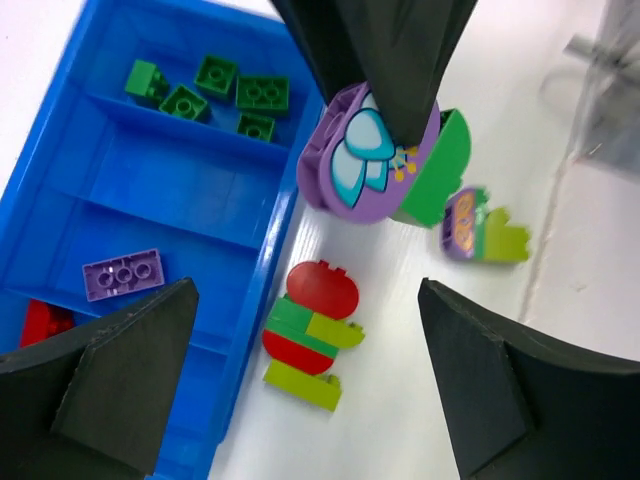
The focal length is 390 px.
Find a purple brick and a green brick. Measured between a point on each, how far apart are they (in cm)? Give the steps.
Purple brick: pixel (121, 275), depth ≈ 33.0 cm
Green brick: pixel (258, 94), depth ≈ 35.9 cm
Offset in the image plane ≈ 19.8 cm
Depth offset = 35.9 - 33.0 = 2.9 cm
Total distance = √(offset in the image plane² + depth offset²) = √(19.8² + 2.9²) = 20.0 cm
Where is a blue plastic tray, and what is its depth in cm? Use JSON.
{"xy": [116, 177], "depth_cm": 36.0}
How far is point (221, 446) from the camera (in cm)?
33.4
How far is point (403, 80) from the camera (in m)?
0.14
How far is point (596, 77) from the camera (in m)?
0.39
